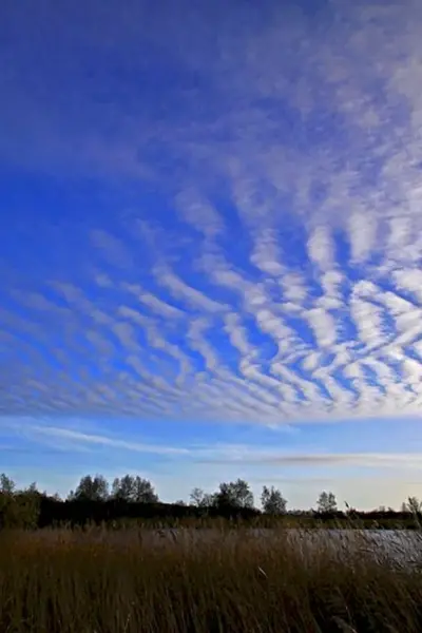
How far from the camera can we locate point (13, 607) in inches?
350

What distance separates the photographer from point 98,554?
10.9 m

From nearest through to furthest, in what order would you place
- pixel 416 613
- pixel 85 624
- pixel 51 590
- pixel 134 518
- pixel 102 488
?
pixel 416 613 < pixel 85 624 < pixel 51 590 < pixel 134 518 < pixel 102 488

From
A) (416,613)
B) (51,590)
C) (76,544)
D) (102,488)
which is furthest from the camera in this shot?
(102,488)

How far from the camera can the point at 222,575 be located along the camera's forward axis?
28.2ft

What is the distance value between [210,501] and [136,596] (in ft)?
49.9

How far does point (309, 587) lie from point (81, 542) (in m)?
5.14

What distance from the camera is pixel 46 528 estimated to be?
14883mm

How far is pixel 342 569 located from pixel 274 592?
870 mm

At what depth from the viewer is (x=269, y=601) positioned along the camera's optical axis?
23.8ft

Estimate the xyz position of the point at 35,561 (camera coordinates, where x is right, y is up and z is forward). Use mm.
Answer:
(-2907, -4059, 11172)

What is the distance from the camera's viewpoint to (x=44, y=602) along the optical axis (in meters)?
8.75

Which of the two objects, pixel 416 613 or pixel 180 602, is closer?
pixel 416 613

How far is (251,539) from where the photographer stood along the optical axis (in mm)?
9562

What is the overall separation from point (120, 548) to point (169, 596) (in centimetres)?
291

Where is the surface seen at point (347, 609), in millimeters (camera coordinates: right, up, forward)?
(1365, -2925, 6746)

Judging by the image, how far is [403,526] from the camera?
777 centimetres

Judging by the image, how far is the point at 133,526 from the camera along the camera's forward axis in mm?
11930

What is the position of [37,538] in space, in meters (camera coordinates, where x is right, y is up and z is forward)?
(-3.35, -4.29, 13.05)

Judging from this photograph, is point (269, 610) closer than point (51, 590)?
Yes

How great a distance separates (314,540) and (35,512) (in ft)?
67.1

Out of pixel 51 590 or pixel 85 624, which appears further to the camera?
pixel 51 590

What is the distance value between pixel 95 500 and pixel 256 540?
2725 cm
